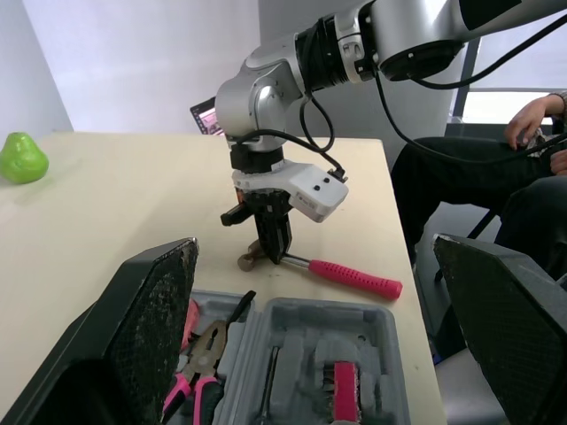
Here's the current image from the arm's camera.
Could you estimate how far the point at (524, 256) is from the camera in meters? Roughly is fine.
0.08

How far is the point at (259, 307) from me, looking through this camera in meters? Roughly is fine.
0.34

The point at (321, 27) — depth in meters? Roughly is fine.
0.30

Find the distance between the point at (124, 334) and the camera. Answer in meters. Roughly is fine.
0.06

Which is at less depth: the point at (324, 335) or the point at (334, 409)?
point at (334, 409)

